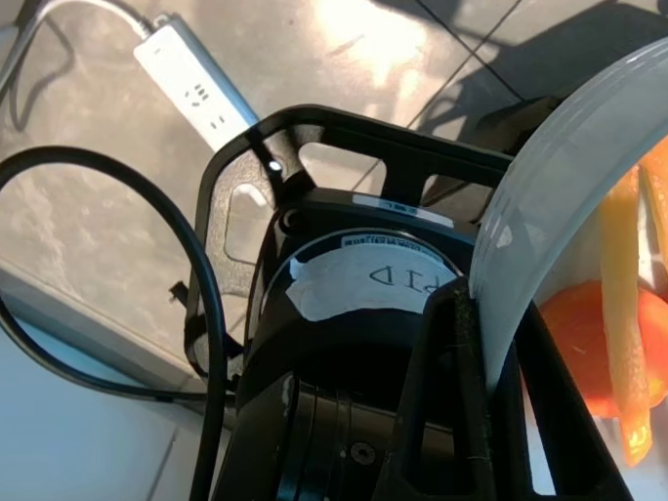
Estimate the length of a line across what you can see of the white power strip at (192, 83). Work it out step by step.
Real span ≈ 6.4 cm
Opposite edges: (171, 100), (216, 64)
Span in pixels = sqrt((216 - 171)^2 + (100 - 64)^2) = 58 px
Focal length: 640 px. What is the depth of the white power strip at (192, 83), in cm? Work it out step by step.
Distance = focal length * real span / span in pixels = 640 * 6.4 / 58 = 70.6 cm
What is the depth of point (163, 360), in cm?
97.6
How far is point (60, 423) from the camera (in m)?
0.800
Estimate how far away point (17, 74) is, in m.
0.715
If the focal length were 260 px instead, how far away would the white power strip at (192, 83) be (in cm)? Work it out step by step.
Distance = focal length * real span / span in pixels = 260 * 6.4 / 58 = 28.7 cm
